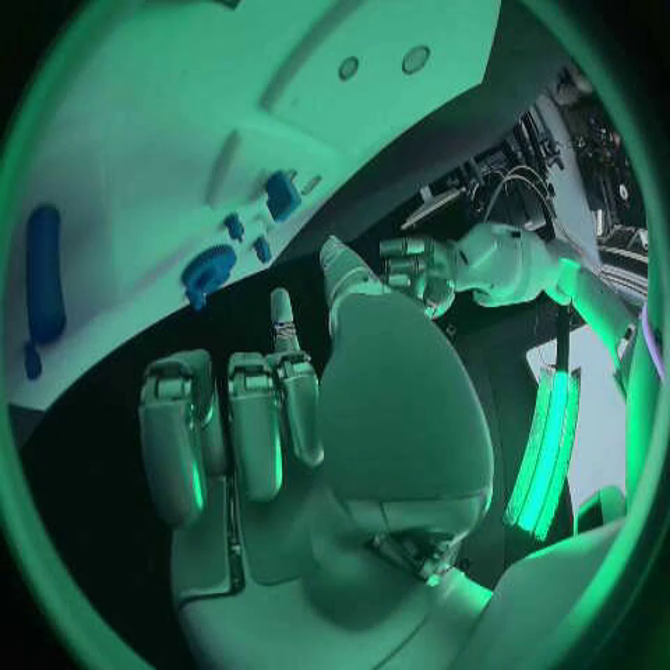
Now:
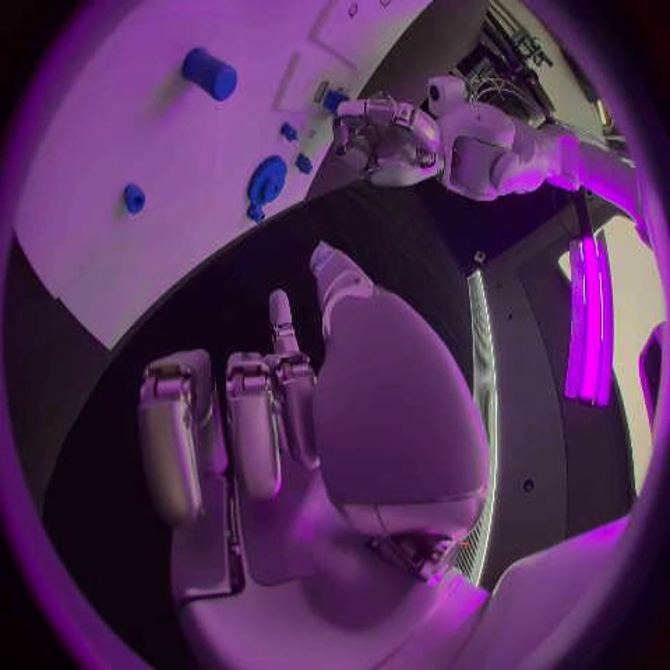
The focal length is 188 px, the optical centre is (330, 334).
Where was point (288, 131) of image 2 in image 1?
[235, 226]
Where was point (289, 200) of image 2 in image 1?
[246, 273]
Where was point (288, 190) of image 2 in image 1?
[244, 265]
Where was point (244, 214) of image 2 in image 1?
[184, 294]
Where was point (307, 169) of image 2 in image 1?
[263, 256]
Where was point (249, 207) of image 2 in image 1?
[186, 291]
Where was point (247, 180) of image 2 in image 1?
[182, 272]
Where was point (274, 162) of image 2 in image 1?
[215, 257]
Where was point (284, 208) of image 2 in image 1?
[240, 277]
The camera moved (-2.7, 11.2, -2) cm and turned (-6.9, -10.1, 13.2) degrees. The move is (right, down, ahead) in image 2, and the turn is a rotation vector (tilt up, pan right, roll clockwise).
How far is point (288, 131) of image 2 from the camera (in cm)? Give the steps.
Match in image 1: (235, 226)
Lens distortion: too large to triangulate
Depth ≈ 16.2 cm
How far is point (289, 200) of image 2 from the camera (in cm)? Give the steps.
Match in image 1: (246, 273)
Lens distortion: too large to triangulate
Depth ≈ 31.4 cm
